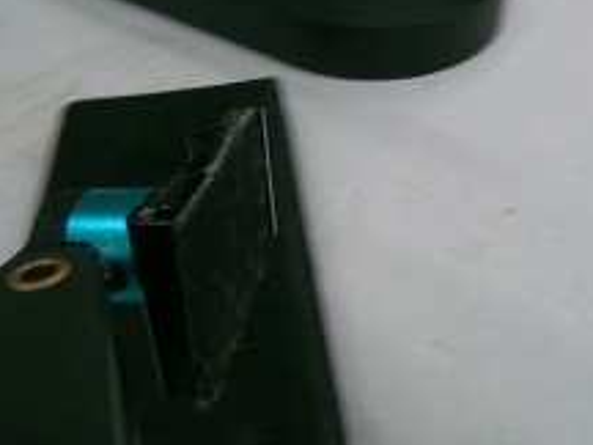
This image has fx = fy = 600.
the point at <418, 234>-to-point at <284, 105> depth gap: 1.8 inches.
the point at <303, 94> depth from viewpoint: 11.3 inches.
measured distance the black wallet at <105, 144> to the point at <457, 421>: 6.6 inches.
